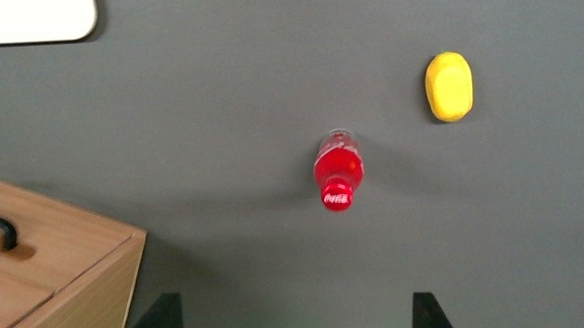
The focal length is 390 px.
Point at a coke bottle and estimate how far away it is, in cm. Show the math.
Pixel: (338, 173)
Opposite edges: (314, 170), (363, 170)
Size in the image = 363 − 314 = 49 px
Real size ≈ 4.9 cm
Depth = focal length × real size / size in the image = 390 × 4.9 / 49 = 39.0 cm
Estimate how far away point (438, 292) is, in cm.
57.0
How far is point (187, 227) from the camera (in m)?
0.560
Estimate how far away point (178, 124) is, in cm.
51.9
